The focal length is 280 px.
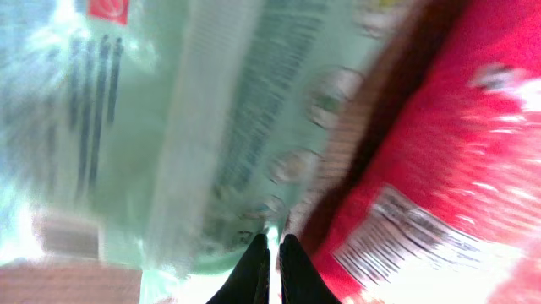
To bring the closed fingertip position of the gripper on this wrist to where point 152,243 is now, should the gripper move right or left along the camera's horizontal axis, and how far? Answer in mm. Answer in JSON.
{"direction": "left", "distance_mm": 39}

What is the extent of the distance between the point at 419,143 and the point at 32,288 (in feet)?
0.432

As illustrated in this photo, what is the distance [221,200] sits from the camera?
0.291 feet

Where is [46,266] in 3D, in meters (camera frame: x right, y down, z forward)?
(-0.073, 0.037, 0.088)

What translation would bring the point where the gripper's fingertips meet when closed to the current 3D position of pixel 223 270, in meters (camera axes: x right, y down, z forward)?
(-0.017, 0.009, 0.003)

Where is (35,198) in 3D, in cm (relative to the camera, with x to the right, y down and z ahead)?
(-6.9, 1.4, 7.9)

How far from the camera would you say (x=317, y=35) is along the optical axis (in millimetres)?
75

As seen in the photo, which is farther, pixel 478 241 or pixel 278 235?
pixel 278 235

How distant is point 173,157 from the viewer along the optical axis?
3.25 inches

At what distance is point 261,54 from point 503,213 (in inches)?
2.89

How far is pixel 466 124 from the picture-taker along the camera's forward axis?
66mm

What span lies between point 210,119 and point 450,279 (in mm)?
80

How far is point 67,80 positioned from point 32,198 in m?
0.037

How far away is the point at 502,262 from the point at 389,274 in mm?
29

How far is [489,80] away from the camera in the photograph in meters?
0.062

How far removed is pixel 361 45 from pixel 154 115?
0.202ft

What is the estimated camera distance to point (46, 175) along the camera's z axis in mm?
77

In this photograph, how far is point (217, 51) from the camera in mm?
73

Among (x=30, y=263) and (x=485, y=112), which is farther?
(x=30, y=263)

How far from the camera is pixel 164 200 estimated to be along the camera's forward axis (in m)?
0.087

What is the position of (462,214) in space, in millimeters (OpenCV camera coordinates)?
(48, 16, 68)

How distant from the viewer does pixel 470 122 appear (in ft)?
0.215

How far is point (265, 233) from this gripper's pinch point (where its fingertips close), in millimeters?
6

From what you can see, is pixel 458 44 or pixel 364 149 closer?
pixel 458 44
